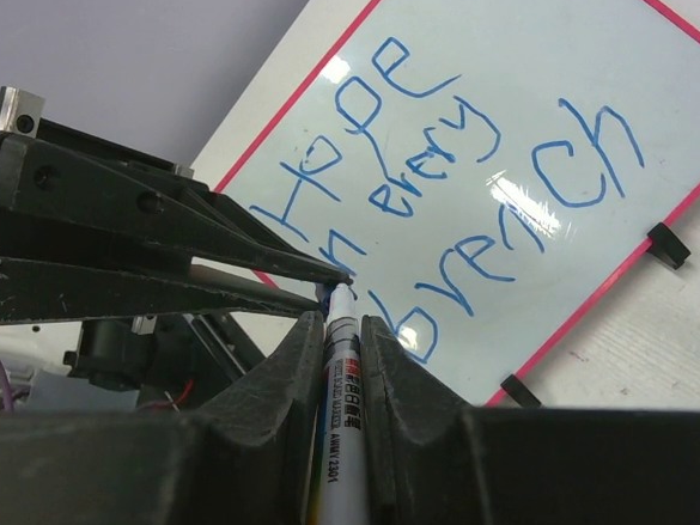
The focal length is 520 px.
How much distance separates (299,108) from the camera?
0.416 meters

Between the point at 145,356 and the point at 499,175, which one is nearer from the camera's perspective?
the point at 499,175

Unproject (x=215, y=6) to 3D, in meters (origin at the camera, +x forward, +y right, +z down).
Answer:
(0.714, -0.185, -0.354)

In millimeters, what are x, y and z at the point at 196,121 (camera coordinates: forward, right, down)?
(779, -230, -212)

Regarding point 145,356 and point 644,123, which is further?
point 145,356

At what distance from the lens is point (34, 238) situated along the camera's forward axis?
167 mm

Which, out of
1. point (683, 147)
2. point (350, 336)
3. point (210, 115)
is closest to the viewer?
point (350, 336)

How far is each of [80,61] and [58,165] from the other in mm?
590

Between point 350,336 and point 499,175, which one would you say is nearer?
point 350,336

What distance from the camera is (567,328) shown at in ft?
1.245

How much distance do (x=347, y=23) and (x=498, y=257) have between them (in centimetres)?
43.8

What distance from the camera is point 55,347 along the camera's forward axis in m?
0.480

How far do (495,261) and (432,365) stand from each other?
0.093 meters

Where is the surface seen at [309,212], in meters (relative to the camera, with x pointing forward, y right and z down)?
(0.415, -0.032, -0.040)

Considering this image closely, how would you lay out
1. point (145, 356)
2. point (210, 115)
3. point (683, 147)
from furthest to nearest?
point (210, 115) → point (145, 356) → point (683, 147)

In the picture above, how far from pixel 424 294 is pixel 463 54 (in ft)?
0.607

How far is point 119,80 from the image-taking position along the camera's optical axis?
27.02 inches

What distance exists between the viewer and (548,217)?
1.253 ft

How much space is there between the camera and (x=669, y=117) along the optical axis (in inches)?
14.42

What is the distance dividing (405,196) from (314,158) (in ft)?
0.259

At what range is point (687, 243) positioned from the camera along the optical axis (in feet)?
1.250

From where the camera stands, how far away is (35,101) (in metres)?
0.167

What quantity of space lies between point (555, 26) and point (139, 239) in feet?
1.117
